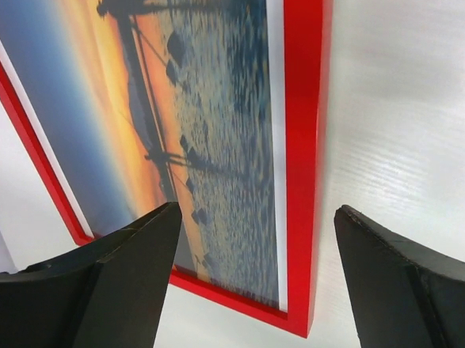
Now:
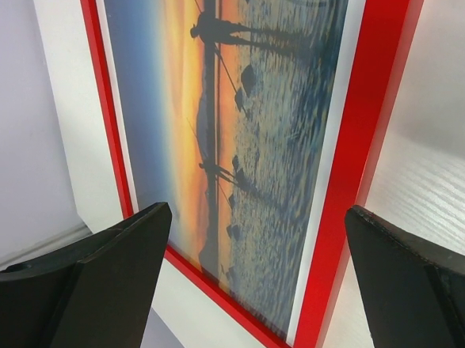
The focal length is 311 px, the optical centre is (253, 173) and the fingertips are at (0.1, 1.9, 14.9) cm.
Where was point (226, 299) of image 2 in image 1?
[209, 288]
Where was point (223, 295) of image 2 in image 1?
[205, 285]
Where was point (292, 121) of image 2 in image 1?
[233, 81]
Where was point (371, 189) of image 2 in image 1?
[327, 140]
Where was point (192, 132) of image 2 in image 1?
[128, 124]
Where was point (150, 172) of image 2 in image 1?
[92, 182]
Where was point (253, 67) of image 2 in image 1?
[178, 33]
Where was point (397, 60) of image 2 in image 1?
[325, 5]
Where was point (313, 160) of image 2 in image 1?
[264, 115]
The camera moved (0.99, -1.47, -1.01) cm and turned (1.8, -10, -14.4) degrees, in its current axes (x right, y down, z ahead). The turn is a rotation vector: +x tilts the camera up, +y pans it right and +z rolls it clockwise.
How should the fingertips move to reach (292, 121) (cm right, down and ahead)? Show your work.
In image 1: (233, 81)
Lens distortion: small
With the camera's turn undone = (233, 81) rotated by (-1.8, 10, 14.4) degrees = (309, 95)
Disparity in y = 95 − 121 = -26 px
Pixels from centre = 95 − 173 = -78 px
Depth = (focal length × move down − pixels from centre × move ahead) / disparity = (311 × (-1.47) − (-78) × (-1.01)) / (-26) = (-457.17 − 78.78) / (-26) = -535.95 / (-26) = 20.6 cm
Right of the camera = (x − centre x) × depth / focal length = (292 − 253) × 20.6 / 311 = 2.6 cm
Down from the camera = (y − centre y) × depth / focal length = (121 − 173) × 20.6 / 311 = -3.4 cm
Offset = (right, down, depth) − fingertips = (2.6, -3.4, 20.6) − (0.1, 1.9, 14.9) = (2.5, -5.3, 5.7) cm
Between the fingers? no
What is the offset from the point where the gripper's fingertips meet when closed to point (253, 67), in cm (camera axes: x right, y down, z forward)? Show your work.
In image 1: (178, 33)
Lens distortion: small
With the camera's turn undone = (178, 33) rotated by (-1.8, 10, 14.4) degrees = (268, 40)
Disparity in y = 40 − 67 = -27 px
Pixels from centre = 40 − 173 = -133 px
Depth = (focal length × move down − pixels from centre × move ahead) / disparity = (311 × (-1.47) − (-133) × (-1.01)) / (-27) = (-457.17 − 134.33) / (-27) = -591.5 / (-27) = 21.9 cm
Right of the camera = (x − centre x) × depth / focal length = (253 − 253) × 21.9 / 311 = 0.0 cm
Down from the camera = (y − centre y) × depth / focal length = (67 − 173) × 21.9 / 311 = -7.5 cm
Offset = (right, down, depth) − fingertips = (0.0, -7.5, 21.9) − (0.1, 1.9, 14.9) = (-0.1, -9.4, 7.0) cm
Between the fingers? no
